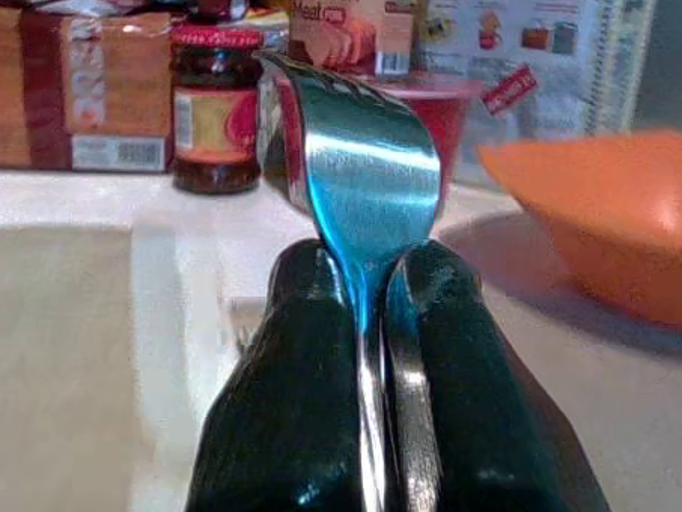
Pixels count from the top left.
Depth difference? pixel 545,89 vs. pixel 381,95. Use a full sentence. -> Relative to pixel 381,95, pixel 545,89 is further back by 0.287 m.
Depth difference? pixel 66,475 vs. pixel 485,356. Use a full sentence. -> Relative to pixel 485,356, pixel 66,475 is further back by 0.092 m.
Depth difference? pixel 163,390 vs. pixel 345,175. Use a full sentence. -> Relative to pixel 345,175, pixel 163,390 is further back by 0.094 m.
What's the depth to pixel 402,115? Use a full sentence. -> Pixel 402,115 has a depth from the camera of 0.119 m.
